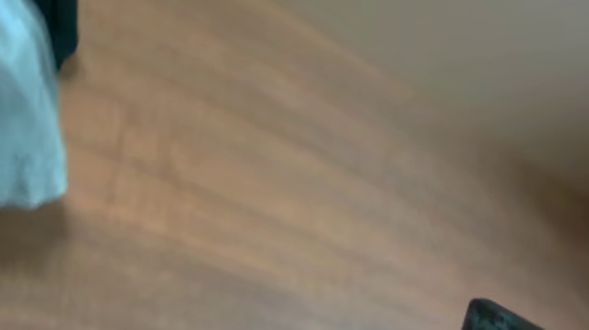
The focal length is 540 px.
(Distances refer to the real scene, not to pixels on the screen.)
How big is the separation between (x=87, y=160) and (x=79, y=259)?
68mm

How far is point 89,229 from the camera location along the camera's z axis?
0.30 meters

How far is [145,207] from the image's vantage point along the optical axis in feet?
1.09

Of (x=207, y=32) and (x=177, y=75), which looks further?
(x=207, y=32)

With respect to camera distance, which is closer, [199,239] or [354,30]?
[199,239]

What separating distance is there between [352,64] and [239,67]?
0.722 feet

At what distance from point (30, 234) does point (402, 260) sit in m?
0.33

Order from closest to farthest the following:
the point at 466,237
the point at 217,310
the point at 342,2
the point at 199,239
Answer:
the point at 217,310
the point at 199,239
the point at 466,237
the point at 342,2

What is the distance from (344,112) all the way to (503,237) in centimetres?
24.5

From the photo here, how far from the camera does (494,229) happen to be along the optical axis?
67.0cm

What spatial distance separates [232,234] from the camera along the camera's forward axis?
0.37 meters

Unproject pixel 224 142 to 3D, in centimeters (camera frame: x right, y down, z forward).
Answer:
(-5.6, -1.8, 42.2)

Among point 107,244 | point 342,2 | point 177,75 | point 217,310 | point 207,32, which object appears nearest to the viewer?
point 107,244

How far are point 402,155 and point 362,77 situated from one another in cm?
11.6

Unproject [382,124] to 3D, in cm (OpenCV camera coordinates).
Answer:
(9.7, -4.7, 63.9)

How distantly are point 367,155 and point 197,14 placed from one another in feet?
0.73

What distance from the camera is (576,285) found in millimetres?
736

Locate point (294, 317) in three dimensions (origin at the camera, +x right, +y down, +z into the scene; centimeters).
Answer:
(-0.2, 10.1, 37.0)

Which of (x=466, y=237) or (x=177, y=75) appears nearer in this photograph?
(x=177, y=75)

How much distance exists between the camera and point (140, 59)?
41.0 cm

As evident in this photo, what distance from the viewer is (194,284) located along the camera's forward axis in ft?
1.07

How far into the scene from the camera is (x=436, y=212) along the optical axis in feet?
1.97

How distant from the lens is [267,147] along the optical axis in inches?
18.12
